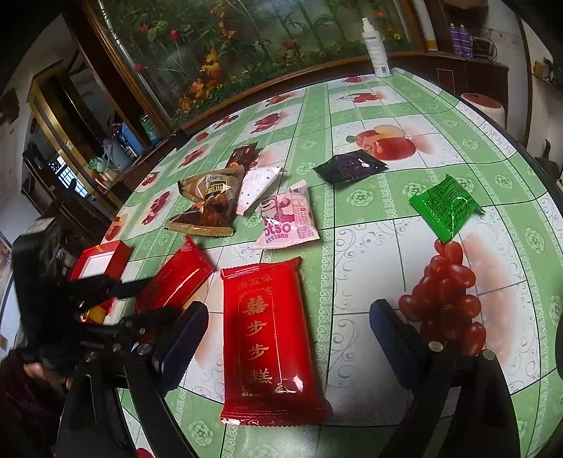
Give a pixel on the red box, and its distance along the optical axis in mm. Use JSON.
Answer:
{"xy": [100, 261], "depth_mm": 284}

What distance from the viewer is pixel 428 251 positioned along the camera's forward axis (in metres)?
0.12

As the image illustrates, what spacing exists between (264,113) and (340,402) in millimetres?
549

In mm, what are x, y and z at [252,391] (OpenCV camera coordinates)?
(-19, 82, 97)

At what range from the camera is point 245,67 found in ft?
3.29

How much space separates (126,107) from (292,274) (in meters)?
1.94

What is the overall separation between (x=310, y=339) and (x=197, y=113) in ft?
5.20

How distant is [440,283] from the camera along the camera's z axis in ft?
0.34

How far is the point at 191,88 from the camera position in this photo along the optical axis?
1.07m

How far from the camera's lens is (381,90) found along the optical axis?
1.086 feet

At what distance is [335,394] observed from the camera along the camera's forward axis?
0.305 ft

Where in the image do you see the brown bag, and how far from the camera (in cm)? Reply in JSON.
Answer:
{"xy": [208, 208], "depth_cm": 19.8}

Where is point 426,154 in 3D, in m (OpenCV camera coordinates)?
(0.142, -0.089, 0.174)

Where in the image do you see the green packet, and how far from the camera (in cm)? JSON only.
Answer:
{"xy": [445, 208], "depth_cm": 12.0}

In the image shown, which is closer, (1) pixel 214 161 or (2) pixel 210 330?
(2) pixel 210 330

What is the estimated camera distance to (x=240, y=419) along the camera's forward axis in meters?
0.09

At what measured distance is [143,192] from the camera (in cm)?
48.7

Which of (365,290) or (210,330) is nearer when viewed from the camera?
(365,290)

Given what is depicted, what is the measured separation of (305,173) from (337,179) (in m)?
0.06

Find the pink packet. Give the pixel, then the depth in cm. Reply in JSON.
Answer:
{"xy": [287, 222], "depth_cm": 15.8}

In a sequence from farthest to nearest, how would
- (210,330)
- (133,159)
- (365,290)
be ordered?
(133,159)
(210,330)
(365,290)

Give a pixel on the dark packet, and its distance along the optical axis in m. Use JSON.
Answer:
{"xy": [348, 166], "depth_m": 0.179}
